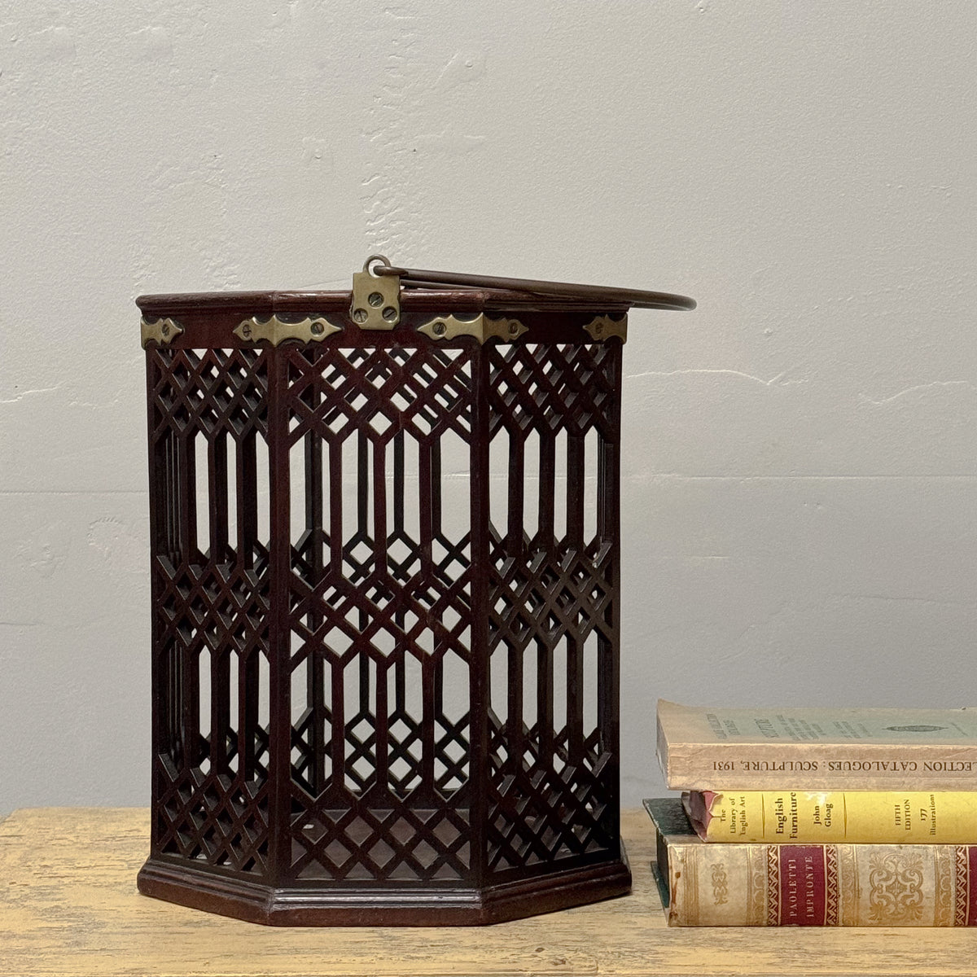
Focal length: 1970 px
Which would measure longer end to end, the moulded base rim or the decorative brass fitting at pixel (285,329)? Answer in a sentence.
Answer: Judging true size, the larger of the moulded base rim and the decorative brass fitting at pixel (285,329) is the moulded base rim.
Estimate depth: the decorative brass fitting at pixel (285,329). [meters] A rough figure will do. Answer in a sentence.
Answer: The camera sees the decorative brass fitting at pixel (285,329) at a depth of 1.3 m.
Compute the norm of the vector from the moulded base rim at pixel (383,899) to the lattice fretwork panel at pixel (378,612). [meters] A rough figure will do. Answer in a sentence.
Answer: Taking depth into account, the moulded base rim at pixel (383,899) and the lattice fretwork panel at pixel (378,612) are 0.2 m apart.
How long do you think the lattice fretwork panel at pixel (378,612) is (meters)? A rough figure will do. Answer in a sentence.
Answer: Physically, the lattice fretwork panel at pixel (378,612) is about 0.4 m in length.
